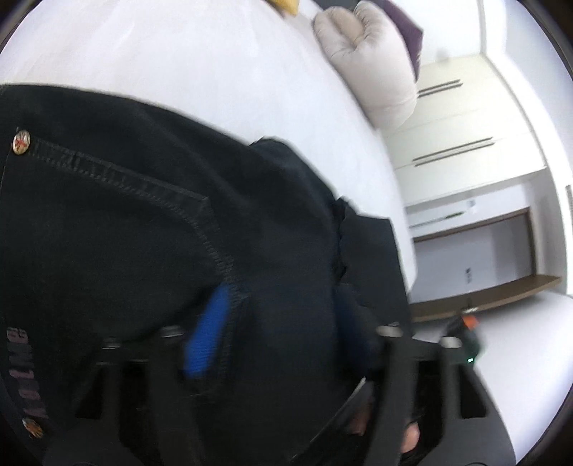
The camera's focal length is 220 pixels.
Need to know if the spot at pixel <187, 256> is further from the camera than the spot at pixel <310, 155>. no
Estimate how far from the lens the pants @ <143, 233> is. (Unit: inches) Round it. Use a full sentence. In this image, the depth of the pants @ <143, 233> is roughly 4 inches.
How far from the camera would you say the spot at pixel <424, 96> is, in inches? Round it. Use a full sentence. The distance between the lens and the spot at pixel <424, 96> is 72 inches.
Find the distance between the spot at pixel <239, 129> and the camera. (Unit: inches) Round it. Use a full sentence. The camera is separated from the spot at pixel <239, 129> by 9 inches.
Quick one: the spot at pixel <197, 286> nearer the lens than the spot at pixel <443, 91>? yes
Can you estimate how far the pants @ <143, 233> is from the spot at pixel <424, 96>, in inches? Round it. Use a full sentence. The Euclidean distance from the spot at pixel <424, 96> to the pants @ <143, 233> measures 115 inches.
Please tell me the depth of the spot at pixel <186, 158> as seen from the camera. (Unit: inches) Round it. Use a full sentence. Relative to the camera, the spot at pixel <186, 158> sits at a depth of 5 inches.
